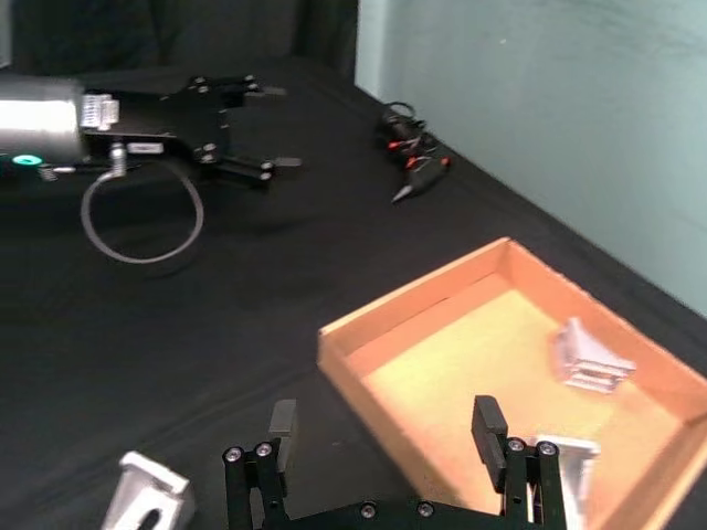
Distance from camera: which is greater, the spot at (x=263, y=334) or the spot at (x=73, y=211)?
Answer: The spot at (x=73, y=211).
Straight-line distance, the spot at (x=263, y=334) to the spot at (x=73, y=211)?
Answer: 23.0cm.
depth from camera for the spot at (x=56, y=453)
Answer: 25.1cm.
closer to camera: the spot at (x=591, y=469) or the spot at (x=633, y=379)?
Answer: The spot at (x=591, y=469).
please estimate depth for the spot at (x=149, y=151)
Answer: 30.9cm.
